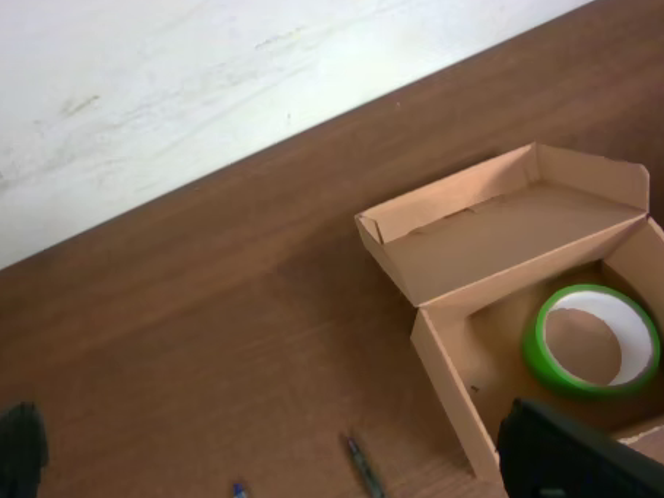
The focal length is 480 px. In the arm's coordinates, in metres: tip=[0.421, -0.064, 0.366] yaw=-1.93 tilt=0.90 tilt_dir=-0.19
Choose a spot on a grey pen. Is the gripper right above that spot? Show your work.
Grey pen: at (372, 484)
Spot straight below the gripper: (361, 459)
Offset right in the image ≈ 0.008 m
Offset up in the image ≈ -0.019 m
Image right, in the arm's axes = (cos(yaw), sin(yaw)) = (cos(-1.93), sin(-1.93)) = (-0.352, -0.936)
Image up, in the arm's axes = (-sin(yaw), cos(yaw)) = (0.936, -0.352)
Move = offset right × image right + offset up × image up = 0.008 × (-0.352, -0.936) + (-0.019) × (0.936, -0.352) = (-0.021, -0.001) m
New position = tip + move = (0.421, -0.064) + (-0.021, -0.001) = (0.400, -0.065) m
Distance to move = √((-0.021)² + (-0.001)²) = 0.021 m
Lined up (within 0.02 m)? 0.021 ≥ 0.02, so no
